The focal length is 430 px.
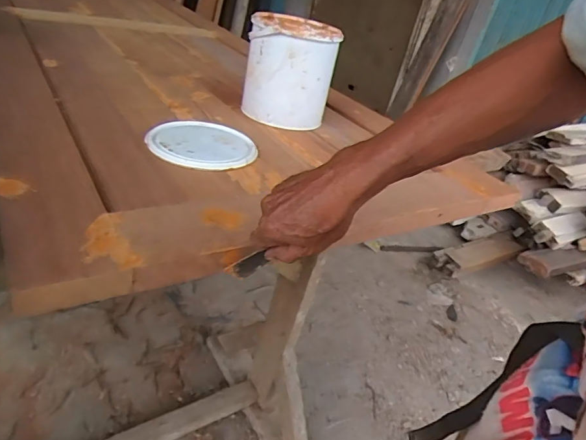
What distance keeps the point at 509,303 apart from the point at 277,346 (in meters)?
1.211

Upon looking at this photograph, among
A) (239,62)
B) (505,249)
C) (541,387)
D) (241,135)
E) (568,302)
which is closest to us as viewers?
(541,387)

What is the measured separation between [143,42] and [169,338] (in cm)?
91.4

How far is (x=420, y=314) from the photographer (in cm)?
180.0

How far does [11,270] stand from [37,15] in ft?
4.029

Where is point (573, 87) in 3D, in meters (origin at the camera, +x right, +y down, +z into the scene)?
(0.231, -0.109, 0.357)

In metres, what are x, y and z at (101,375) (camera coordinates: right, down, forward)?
(-0.548, 0.445, 1.235)

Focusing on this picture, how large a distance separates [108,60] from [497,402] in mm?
1052

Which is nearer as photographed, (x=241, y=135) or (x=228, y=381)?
(x=241, y=135)

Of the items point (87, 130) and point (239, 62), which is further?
point (239, 62)

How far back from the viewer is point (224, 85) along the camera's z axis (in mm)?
1064

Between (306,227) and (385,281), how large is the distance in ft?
5.227

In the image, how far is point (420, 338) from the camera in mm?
1676

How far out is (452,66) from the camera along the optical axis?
6.590 ft

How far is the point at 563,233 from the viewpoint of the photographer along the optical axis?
6.555ft

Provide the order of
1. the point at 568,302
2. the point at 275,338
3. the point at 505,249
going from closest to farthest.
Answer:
the point at 275,338 → the point at 568,302 → the point at 505,249

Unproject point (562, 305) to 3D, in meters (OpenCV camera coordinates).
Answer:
(1.153, 0.365, 1.854)

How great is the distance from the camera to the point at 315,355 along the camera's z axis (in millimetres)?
1479

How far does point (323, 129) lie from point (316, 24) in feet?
0.713

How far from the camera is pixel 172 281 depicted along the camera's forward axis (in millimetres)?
468

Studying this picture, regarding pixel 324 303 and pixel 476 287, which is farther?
pixel 476 287

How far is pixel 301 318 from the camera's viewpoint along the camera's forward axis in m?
1.030

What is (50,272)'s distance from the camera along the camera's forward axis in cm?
41.0
